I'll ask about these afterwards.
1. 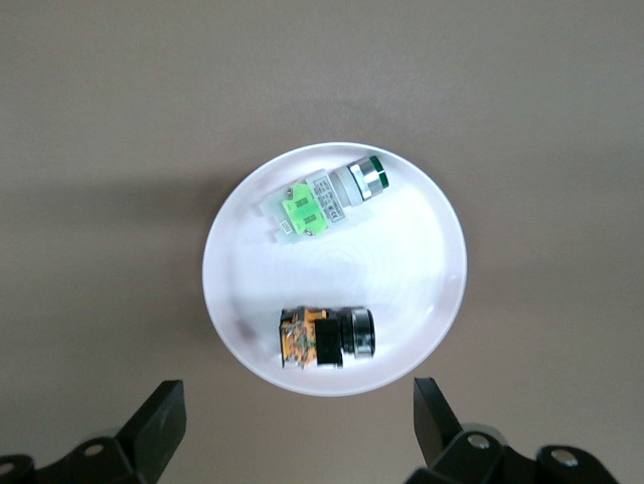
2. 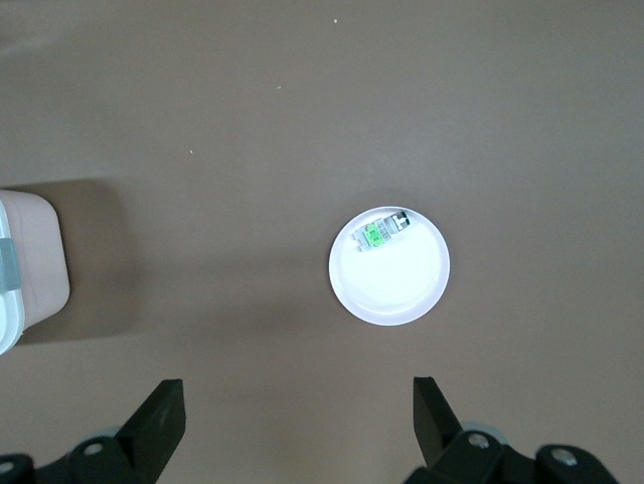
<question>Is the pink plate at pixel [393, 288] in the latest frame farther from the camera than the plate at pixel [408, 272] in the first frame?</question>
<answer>yes</answer>
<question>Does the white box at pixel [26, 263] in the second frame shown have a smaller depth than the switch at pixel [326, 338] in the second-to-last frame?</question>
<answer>no</answer>
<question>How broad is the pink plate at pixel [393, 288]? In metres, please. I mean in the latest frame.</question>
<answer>0.186 meters</answer>
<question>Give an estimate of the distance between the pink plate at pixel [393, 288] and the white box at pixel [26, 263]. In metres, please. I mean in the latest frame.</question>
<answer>0.523 meters</answer>
